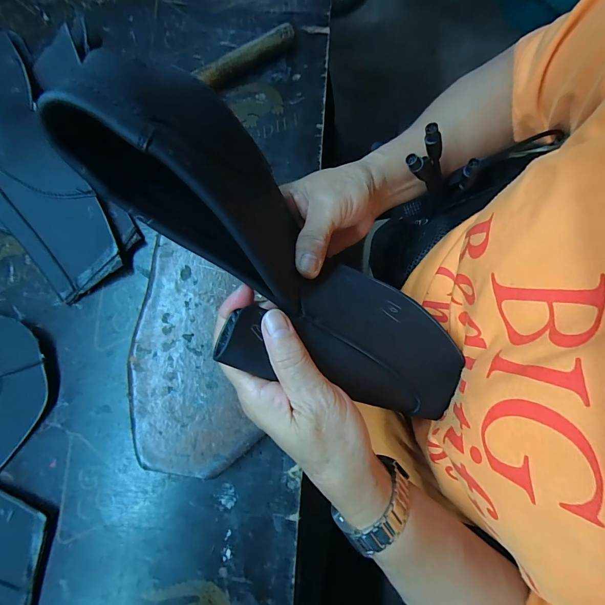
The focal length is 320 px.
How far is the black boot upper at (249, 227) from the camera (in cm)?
20.5
